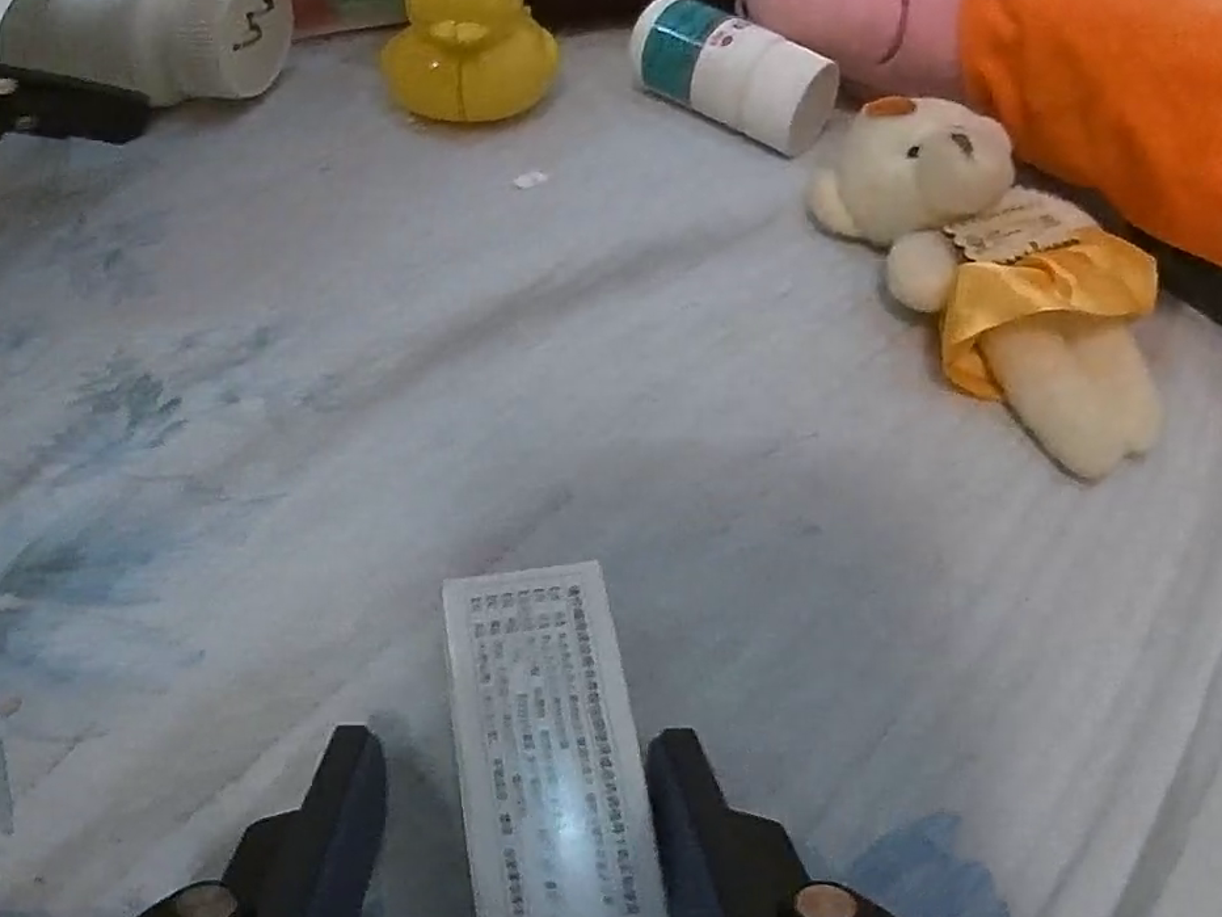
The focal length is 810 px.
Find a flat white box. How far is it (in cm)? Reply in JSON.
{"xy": [553, 808], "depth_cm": 10.6}
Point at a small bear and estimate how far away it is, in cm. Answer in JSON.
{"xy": [1005, 257], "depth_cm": 15.5}
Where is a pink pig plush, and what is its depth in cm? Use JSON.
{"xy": [1057, 24], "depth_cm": 14.3}
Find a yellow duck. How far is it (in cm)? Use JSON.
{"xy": [468, 34], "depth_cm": 18.6}
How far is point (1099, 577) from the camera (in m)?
0.14
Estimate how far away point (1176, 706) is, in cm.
12.6
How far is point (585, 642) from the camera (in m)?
0.12
